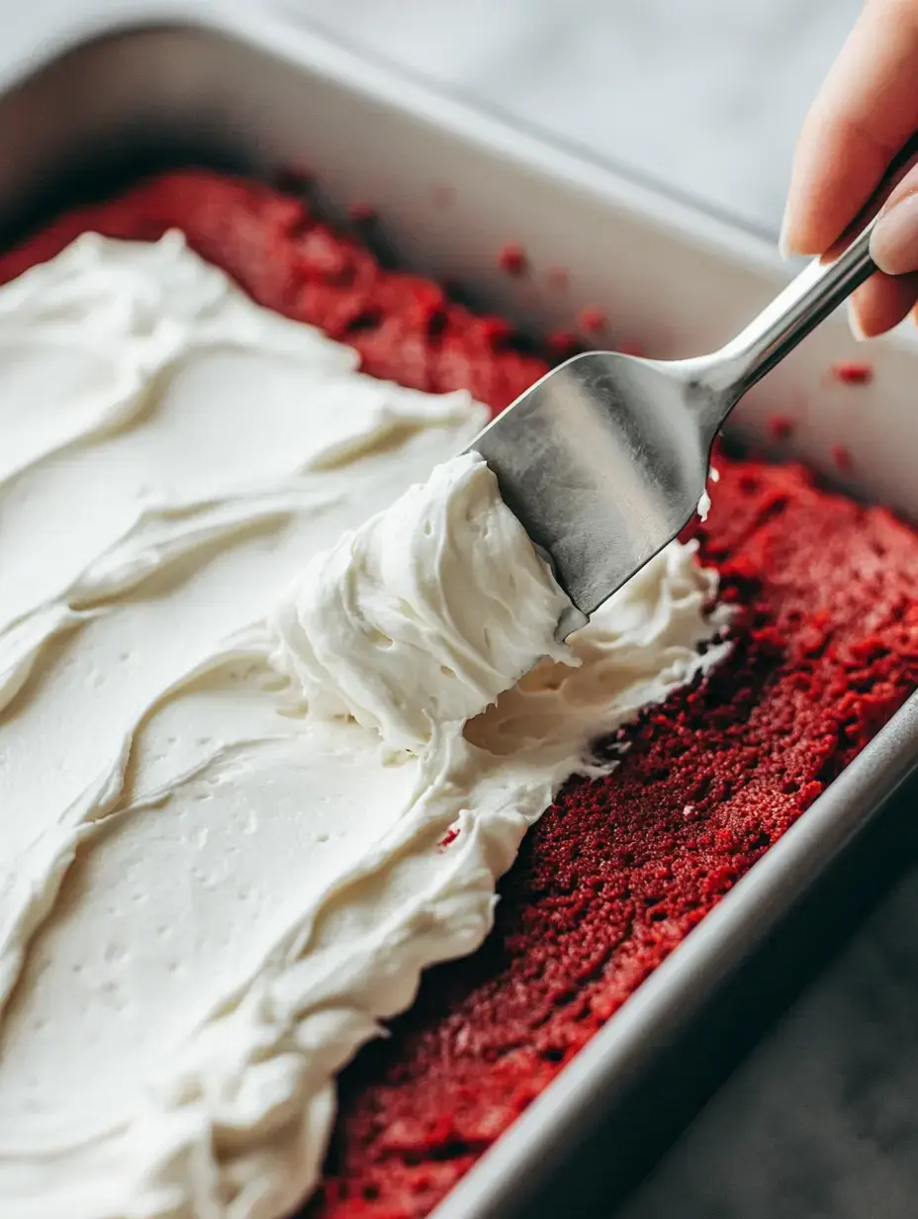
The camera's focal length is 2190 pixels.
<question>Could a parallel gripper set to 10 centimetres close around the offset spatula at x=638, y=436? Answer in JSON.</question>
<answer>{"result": true}</answer>
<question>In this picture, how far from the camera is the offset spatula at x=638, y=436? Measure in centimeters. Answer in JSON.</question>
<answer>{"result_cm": 52.3}</answer>
